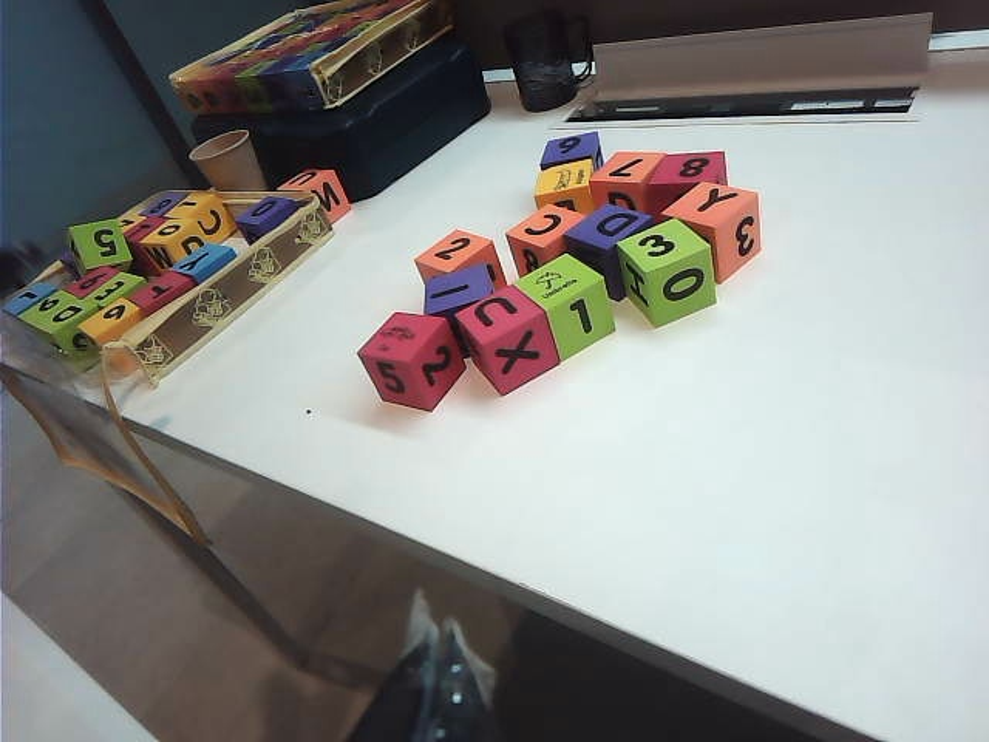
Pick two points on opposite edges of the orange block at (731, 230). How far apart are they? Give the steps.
Real size ≈ 7.0 cm
Edge pixels: (695, 187), (753, 257)
Apparent size = √((753 − 695)² + (257 − 187)²) = 91 px
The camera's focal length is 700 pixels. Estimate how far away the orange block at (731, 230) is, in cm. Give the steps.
Distance from the camera = focal length × real size / apparent size = 700 × 7.0 / 91 = 53.8 cm
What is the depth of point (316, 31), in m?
0.961
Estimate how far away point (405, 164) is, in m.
0.869
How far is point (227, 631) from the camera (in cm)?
132.4
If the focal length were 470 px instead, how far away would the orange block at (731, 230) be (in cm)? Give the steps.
Distance from the camera = focal length × real size / apparent size = 470 × 7.0 / 91 = 36.2 cm
